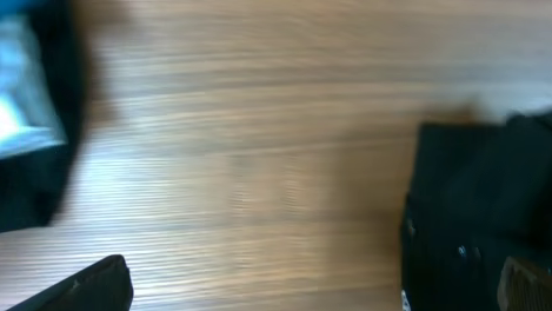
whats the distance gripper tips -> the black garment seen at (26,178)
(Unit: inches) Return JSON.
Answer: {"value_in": 8.7}
